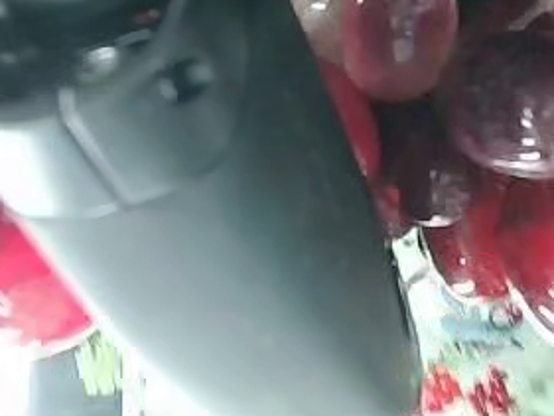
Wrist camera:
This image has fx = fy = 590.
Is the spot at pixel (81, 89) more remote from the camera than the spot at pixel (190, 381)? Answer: No
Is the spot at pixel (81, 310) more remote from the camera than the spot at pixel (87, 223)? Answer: Yes
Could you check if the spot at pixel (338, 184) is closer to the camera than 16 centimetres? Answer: Yes
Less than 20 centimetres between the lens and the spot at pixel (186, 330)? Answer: Yes
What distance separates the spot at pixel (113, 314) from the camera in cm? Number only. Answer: 7.7
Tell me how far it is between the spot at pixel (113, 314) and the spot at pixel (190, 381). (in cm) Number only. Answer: 1.5
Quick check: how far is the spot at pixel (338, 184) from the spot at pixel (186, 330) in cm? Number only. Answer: 2.6
